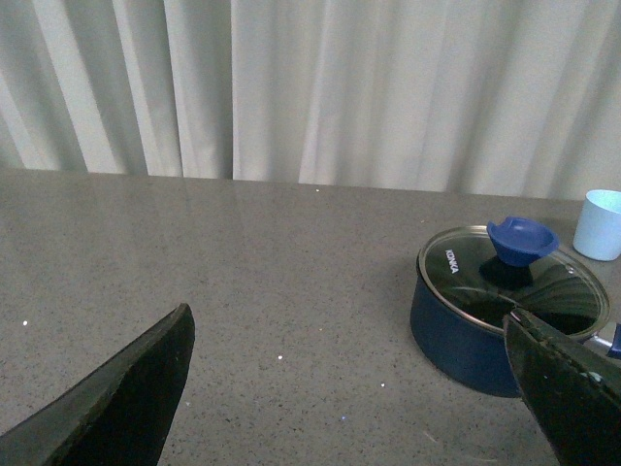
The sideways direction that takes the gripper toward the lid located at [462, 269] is right.
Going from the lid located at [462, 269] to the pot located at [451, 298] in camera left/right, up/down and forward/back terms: 0.9 inches left, 0.9 inches down and 1.3 inches back.
